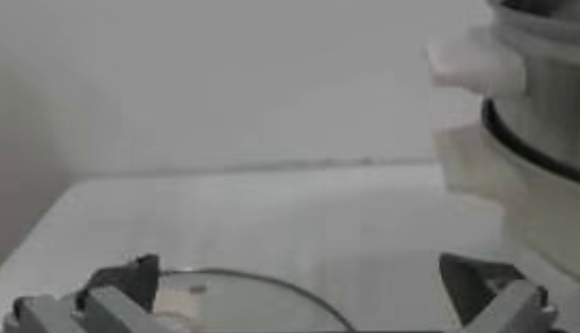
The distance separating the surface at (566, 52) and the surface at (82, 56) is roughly 53.8 centimetres.
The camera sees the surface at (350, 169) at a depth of 74.1 centimetres.
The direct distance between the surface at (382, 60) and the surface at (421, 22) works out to 5.4 centimetres.
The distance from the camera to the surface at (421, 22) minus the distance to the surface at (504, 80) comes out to 34.4 centimetres.
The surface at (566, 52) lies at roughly 31.4 centimetres from the camera.
